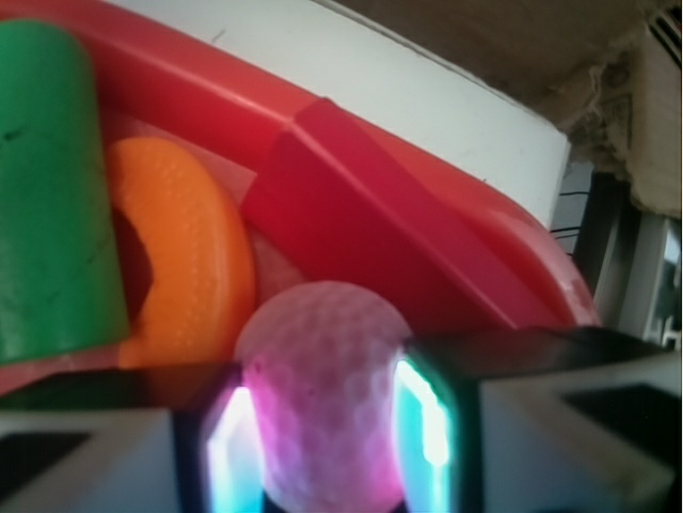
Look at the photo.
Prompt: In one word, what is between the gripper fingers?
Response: Ball

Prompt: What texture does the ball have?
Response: Dimpled, like a golf ball

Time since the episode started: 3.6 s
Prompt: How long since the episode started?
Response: It has been 3.6 seconds since the episode started.

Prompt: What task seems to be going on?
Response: Grasping a ball

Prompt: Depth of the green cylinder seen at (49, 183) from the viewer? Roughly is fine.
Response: ~6 cm

